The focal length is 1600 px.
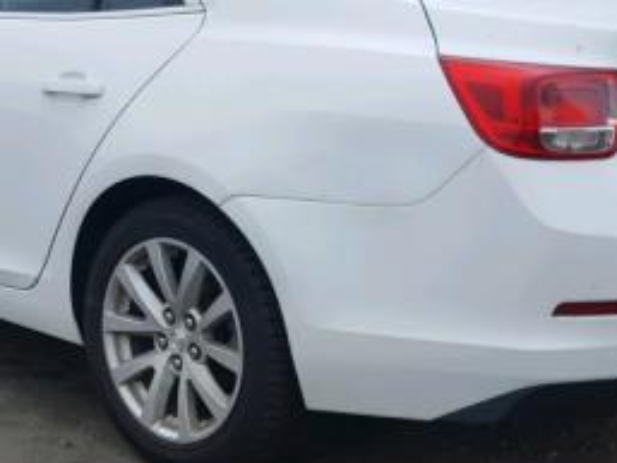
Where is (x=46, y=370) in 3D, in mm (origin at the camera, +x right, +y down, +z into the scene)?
(-856, 455, 5180)

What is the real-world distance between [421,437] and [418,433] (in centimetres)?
4

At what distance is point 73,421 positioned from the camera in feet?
15.4

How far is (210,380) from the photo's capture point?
13.6 ft

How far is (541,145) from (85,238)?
1.42m

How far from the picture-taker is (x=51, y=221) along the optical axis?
444cm

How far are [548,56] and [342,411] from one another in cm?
100

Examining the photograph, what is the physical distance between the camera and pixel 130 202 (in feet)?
14.1

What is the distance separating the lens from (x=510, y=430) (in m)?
4.80

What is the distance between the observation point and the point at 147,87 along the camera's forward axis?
13.7 feet

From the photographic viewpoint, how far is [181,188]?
13.5ft

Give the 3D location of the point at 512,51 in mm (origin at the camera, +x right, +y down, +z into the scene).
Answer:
(457, -403, 3636)

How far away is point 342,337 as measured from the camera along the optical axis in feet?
12.5

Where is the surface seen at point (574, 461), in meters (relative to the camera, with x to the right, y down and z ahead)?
(0.75, 0.65, 4.54)

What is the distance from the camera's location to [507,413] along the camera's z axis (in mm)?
3705

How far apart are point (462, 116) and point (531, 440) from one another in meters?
1.42
